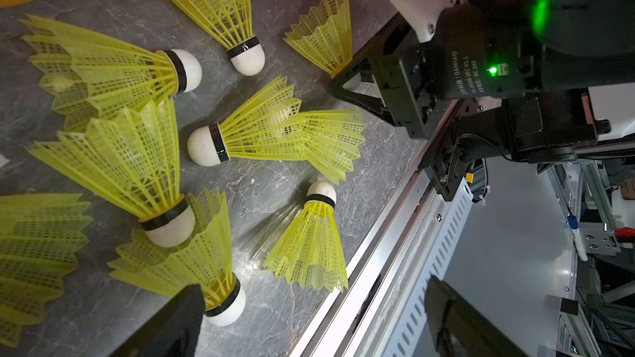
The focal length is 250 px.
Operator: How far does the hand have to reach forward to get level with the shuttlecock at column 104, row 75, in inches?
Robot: 2.3 inches forward.
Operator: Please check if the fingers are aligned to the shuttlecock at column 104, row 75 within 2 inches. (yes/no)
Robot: no
